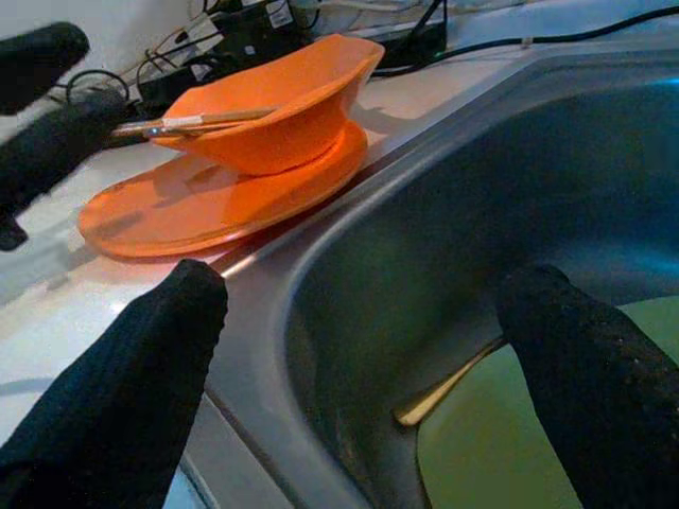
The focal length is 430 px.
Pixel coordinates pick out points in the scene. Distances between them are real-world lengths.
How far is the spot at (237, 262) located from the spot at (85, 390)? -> 0.180 meters
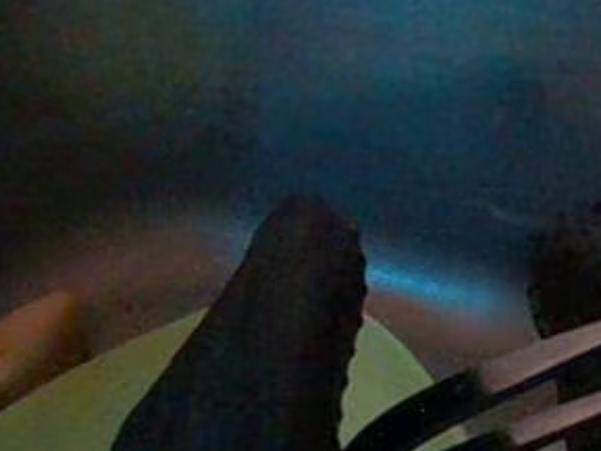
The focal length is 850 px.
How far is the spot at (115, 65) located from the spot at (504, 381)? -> 0.300 meters
